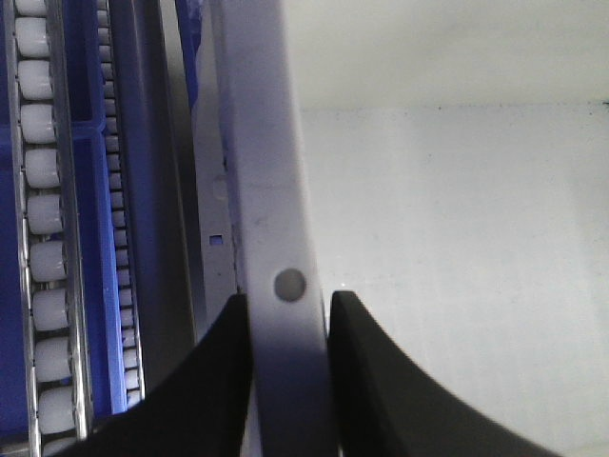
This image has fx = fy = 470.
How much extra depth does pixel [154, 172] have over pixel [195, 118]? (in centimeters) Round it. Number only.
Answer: 5
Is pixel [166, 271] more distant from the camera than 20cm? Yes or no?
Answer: Yes.
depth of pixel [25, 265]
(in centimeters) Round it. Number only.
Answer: 29
